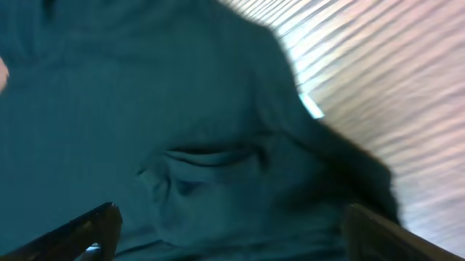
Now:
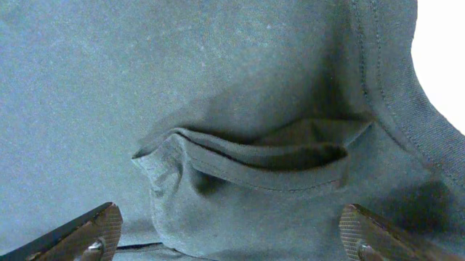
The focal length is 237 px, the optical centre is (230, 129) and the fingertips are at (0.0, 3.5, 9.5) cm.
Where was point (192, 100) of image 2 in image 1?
[173, 133]
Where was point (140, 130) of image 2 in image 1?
[141, 156]
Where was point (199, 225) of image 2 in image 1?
[185, 222]
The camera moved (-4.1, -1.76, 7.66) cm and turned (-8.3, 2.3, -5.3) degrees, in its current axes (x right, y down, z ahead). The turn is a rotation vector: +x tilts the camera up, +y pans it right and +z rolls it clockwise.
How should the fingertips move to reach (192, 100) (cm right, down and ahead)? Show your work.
Same point in image 1: (173, 133)
Lens distortion: small
Corrected for the turn = (173, 133) rotated by (8.3, -2.3, 5.3) degrees = (164, 93)
Disparity in x = 164 - 192 = -28 px
Pixels from centre = 164 - 230 = -66 px
Depth = (focal length * move right - pixels from centre * move ahead) / disparity = (237 * (-4.1) - (-66) * 7.66) / (-28) = (-971.7 - (-505.56)) / (-28) = -466.14 / (-28) = 16.6 cm
Right of the camera = (x - centre x) * depth / focal length = (192 - 230) * 16.6 / 237 = -2.7 cm
Down from the camera = (y - centre y) * depth / focal length = (100 - 129) * 16.6 / 237 = -2.0 cm
Offset = (right, down, depth) - fingertips = (-2.7, -2.0, 16.6) - (0.0, 3.5, 9.5) = (-2.7, -5.5, 7.1) cm
If I closed now, would that point be between the fingertips? no
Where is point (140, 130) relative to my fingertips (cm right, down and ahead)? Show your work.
Same point in image 1: (141, 156)
Lens distortion: small
Corrected for the turn = (141, 156) rotated by (8.3, -2.3, 5.3) degrees = (130, 113)
Disparity in y = 113 - 130 = -17 px
Pixels from centre = 113 - 129 = -16 px
Depth = (focal length * move down - pixels from centre * move ahead) / disparity = (237 * (-1.76) - (-16) * 7.66) / (-17) = (-417.12 - (-122.56)) / (-17) = -294.56 / (-17) = 17.3 cm
Right of the camera = (x - centre x) * depth / focal length = (140 - 230) * 17.3 / 237 = -6.6 cm
Down from the camera = (y - centre y) * depth / focal length = (130 - 129) * 17.3 / 237 = 0.1 cm
Offset = (right, down, depth) - fingertips = (-6.6, 0.1, 17.3) - (0.0, 3.5, 9.5) = (-6.6, -3.4, 7.8) cm
If I closed now, would that point be between the fingertips? no
